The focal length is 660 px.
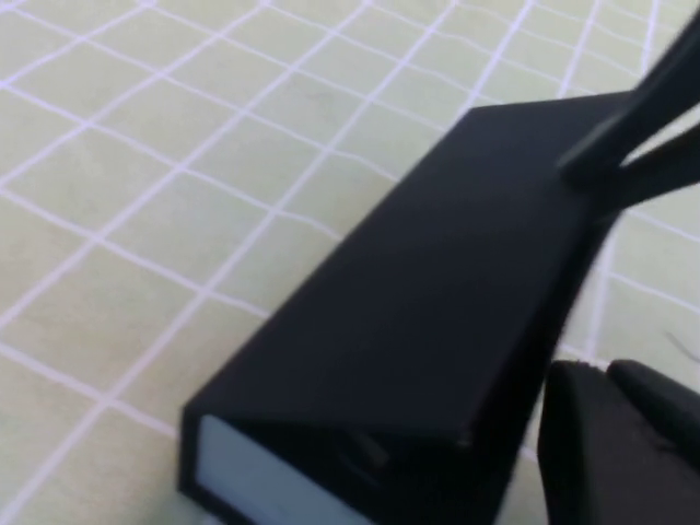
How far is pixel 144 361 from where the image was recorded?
0.184 meters

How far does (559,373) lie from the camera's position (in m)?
0.108

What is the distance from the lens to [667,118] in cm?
13.5

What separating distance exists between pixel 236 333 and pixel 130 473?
0.167 ft

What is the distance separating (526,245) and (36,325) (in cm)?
13.4

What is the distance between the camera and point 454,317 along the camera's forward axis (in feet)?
0.412

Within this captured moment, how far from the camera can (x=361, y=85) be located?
0.311m

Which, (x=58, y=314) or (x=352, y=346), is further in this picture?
(x=58, y=314)

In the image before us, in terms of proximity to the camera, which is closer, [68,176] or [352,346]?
[352,346]

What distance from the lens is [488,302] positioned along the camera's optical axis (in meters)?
0.126

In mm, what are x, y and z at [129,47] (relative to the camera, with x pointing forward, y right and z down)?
(291, -95, -98)

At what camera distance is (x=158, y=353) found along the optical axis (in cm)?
18.7

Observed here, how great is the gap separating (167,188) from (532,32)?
0.260 m

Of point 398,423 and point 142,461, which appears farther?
point 142,461

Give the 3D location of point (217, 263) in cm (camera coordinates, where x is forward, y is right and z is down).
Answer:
(21.5, -4.2, -0.3)

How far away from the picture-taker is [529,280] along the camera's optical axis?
0.418 feet

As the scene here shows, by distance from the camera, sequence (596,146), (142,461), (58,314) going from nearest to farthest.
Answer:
(596,146) → (142,461) → (58,314)

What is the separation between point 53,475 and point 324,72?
0.717 ft

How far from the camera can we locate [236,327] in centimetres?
19.8

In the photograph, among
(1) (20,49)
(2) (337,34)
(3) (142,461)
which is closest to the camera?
(3) (142,461)

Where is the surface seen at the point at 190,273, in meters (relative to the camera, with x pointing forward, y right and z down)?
(0.209, -0.049, 0.001)

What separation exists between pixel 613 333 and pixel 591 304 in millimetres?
13
